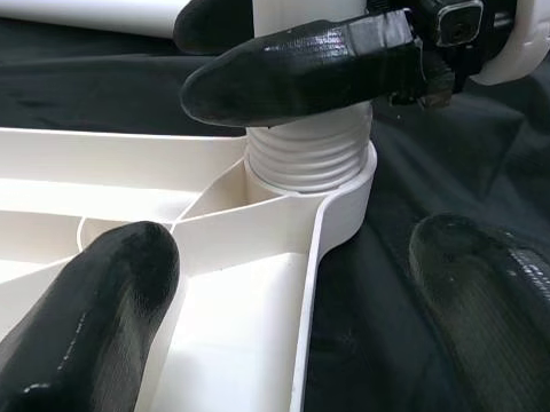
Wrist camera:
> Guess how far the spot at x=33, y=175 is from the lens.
249 mm
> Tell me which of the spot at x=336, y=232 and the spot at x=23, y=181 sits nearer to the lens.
the spot at x=336, y=232
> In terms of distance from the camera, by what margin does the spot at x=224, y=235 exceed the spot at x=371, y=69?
53 mm
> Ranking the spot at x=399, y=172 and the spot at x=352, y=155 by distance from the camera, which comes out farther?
the spot at x=399, y=172
